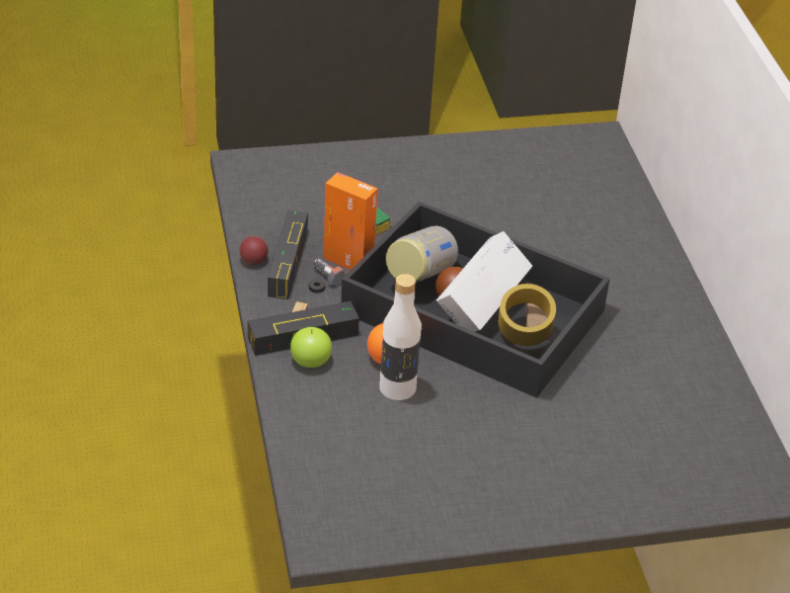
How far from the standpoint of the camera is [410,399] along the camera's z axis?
2708 mm

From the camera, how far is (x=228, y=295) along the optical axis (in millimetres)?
4033

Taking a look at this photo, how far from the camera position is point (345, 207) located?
2865 mm

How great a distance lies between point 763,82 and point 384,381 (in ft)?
2.516

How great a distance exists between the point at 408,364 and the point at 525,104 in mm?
2113

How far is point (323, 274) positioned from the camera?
2922 millimetres

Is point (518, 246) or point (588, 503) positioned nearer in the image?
point (588, 503)

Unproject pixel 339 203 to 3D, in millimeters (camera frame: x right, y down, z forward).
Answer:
(-96, -161, 2867)

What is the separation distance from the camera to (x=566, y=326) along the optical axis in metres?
2.750

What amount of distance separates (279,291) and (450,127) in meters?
1.835

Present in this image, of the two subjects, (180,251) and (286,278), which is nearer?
(286,278)

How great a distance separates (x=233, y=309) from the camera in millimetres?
3994

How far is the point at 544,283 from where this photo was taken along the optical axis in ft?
9.595

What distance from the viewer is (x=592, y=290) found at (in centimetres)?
287.5

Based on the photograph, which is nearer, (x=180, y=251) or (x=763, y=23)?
(x=180, y=251)

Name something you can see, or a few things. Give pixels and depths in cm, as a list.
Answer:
- ball (253, 250): 291.0 cm
- box (349, 220): 287.9 cm

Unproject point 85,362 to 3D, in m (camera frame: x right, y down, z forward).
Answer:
(-0.714, 0.151, 3.831)

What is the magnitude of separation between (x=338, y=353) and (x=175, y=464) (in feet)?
3.102
